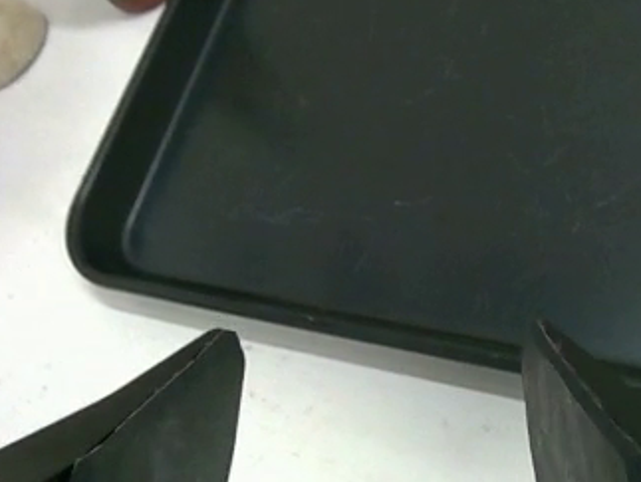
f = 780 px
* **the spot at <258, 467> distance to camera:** 30.9 cm
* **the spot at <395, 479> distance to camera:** 28.4 cm
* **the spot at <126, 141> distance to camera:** 39.3 cm
